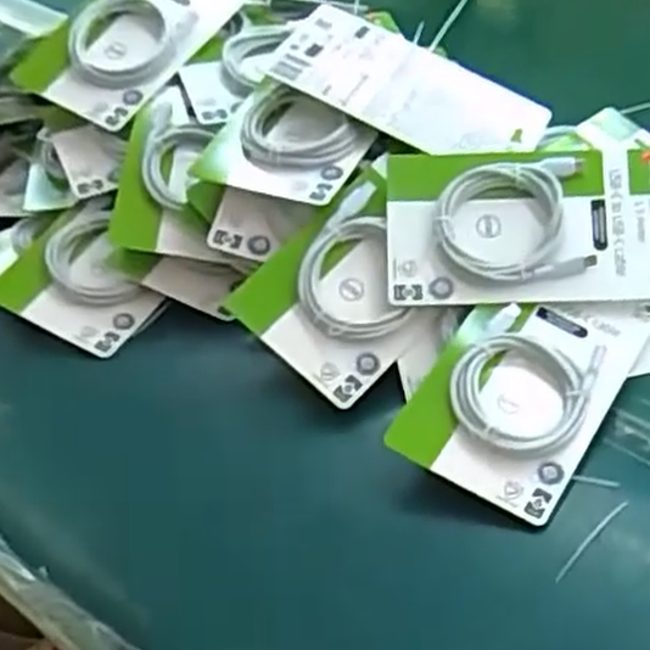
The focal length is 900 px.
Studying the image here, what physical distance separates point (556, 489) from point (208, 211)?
11.95 inches

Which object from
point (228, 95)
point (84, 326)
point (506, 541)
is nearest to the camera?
point (506, 541)

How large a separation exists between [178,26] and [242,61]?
5.5 centimetres

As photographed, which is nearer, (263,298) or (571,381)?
(571,381)

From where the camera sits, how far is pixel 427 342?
56.6 centimetres

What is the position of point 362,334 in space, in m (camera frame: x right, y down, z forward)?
(0.024, 0.007, 0.559)

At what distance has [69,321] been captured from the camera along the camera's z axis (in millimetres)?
651

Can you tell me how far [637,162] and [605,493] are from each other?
0.23 m

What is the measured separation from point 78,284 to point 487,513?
1.138ft

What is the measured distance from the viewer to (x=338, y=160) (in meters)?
0.61

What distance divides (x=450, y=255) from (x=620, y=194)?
117 millimetres

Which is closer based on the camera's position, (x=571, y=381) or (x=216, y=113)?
(x=571, y=381)

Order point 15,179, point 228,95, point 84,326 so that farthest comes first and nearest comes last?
1. point 15,179
2. point 228,95
3. point 84,326

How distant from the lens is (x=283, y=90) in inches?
25.32

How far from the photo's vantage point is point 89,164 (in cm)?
71.9

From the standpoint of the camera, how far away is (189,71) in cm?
72.8

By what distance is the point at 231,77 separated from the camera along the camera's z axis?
2.371ft

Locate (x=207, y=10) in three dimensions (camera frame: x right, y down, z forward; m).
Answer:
(-0.091, -0.253, 0.795)

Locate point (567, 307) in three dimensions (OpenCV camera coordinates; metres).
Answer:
(0.152, -0.011, 0.550)

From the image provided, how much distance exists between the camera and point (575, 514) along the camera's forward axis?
0.47 m

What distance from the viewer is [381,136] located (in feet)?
2.05

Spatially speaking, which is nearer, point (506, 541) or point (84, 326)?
point (506, 541)

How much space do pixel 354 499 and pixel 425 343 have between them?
0.12 meters
